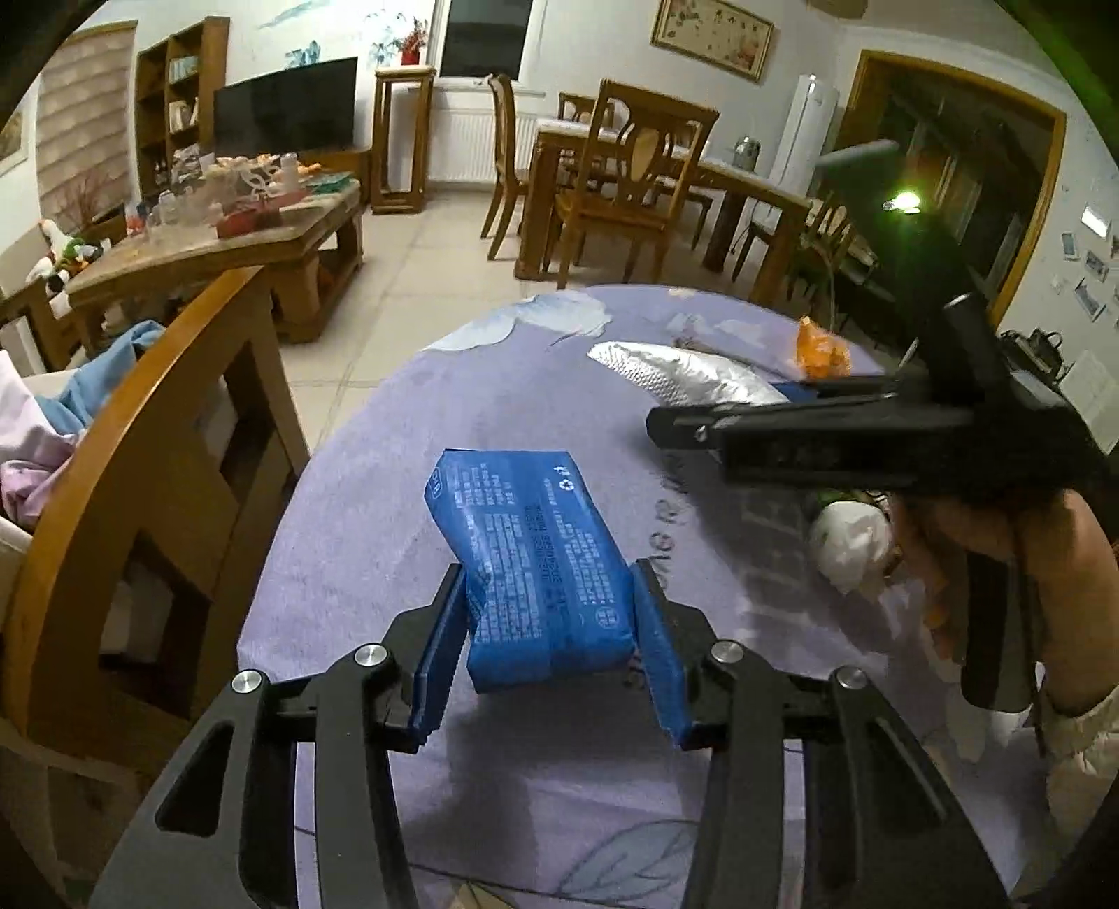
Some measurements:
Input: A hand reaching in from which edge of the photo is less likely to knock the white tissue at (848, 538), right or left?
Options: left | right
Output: left
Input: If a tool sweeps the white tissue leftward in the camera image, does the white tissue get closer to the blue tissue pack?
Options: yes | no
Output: yes
